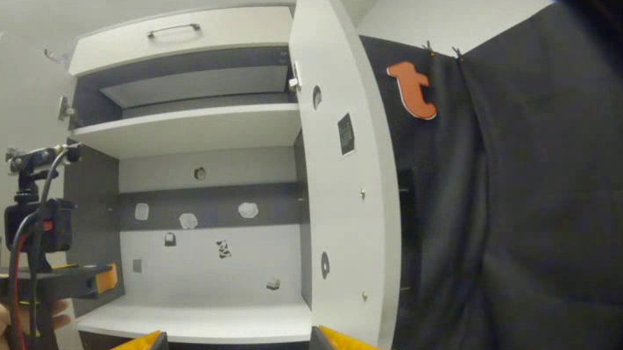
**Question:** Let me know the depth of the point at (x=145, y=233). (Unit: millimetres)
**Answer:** 640 mm

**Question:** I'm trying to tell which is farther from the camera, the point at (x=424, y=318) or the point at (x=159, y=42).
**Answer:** the point at (x=424, y=318)

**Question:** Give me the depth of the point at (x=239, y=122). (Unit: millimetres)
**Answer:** 543 mm

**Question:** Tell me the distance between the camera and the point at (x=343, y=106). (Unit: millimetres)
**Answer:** 289 mm

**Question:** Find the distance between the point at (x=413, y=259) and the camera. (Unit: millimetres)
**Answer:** 895 mm

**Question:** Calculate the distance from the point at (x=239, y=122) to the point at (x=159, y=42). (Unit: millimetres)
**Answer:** 279 mm

